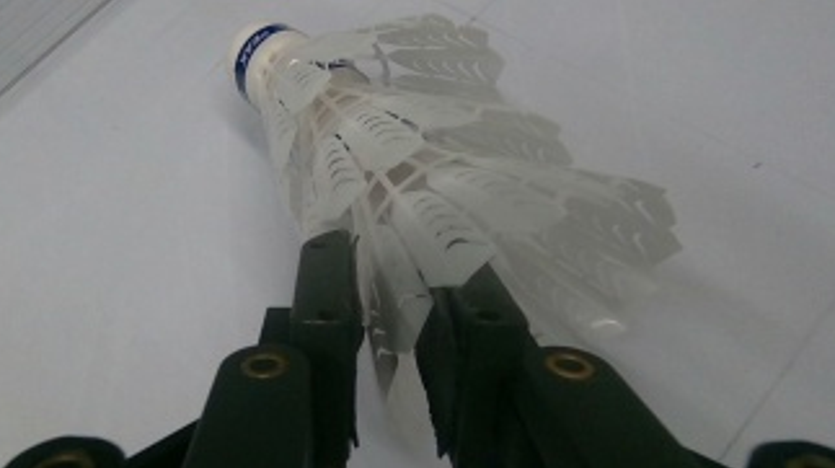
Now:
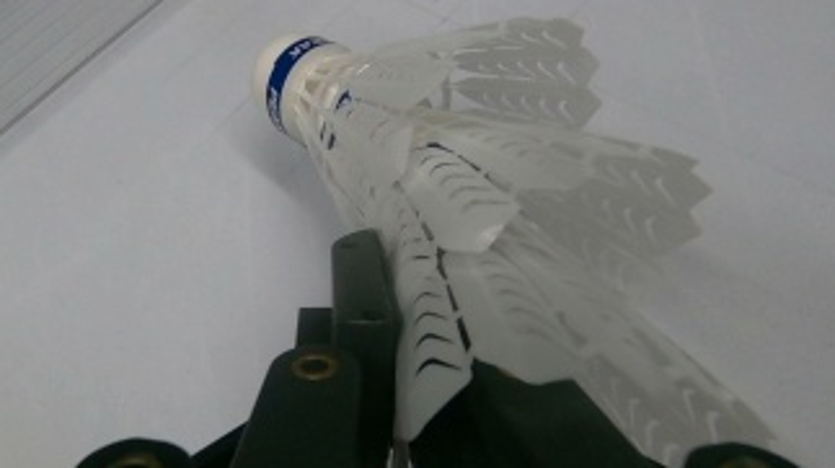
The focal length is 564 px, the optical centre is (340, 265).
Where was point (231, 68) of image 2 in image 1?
[213, 27]
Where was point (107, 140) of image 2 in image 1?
[104, 92]
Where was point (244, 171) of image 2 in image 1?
[222, 119]
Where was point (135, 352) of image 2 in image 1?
[129, 270]
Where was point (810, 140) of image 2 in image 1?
[698, 93]
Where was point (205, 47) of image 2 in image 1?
[190, 8]
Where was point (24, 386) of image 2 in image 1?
[37, 298]
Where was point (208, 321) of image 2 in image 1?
[189, 245]
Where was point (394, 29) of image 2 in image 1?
out of view
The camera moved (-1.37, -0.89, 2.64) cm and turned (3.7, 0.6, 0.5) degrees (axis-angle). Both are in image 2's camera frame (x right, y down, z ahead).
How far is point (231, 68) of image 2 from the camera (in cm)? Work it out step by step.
Same point in image 1: (213, 27)
Lens distortion: small
Corrected for the turn = (213, 27) rotated by (-3.7, -0.6, -0.5) degrees = (208, 69)
Parallax in x = 208 - 231 = -23 px
Pixels from centre = 208 - 340 = -132 px
Depth = (focal length * move right - pixels from centre * move ahead) / parallax = (564 * (-1.37) - (-132) * 2.64) / (-23) = (-772.68 - (-348.48)) / (-23) = -424.2 / (-23) = 18.4 cm
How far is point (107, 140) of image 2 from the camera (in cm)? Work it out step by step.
Same point in image 1: (104, 92)
Lens distortion: small
Corrected for the turn = (104, 92) rotated by (-3.7, -0.6, -0.5) degrees = (100, 133)
Parallax in x = 100 - 107 = -7 px, too small to triangulate
Depth by eye ≈ 17.4 cm
